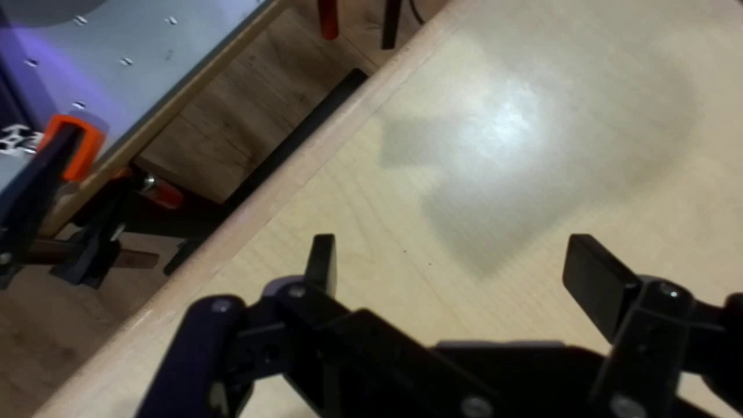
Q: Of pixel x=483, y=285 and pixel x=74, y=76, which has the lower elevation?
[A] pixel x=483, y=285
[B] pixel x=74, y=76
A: [A]
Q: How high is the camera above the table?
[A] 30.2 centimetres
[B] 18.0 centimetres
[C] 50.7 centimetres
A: [A]
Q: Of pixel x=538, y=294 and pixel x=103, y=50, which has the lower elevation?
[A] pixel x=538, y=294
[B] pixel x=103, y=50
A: [A]
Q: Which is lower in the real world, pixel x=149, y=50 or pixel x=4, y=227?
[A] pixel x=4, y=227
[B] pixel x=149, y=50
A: [B]
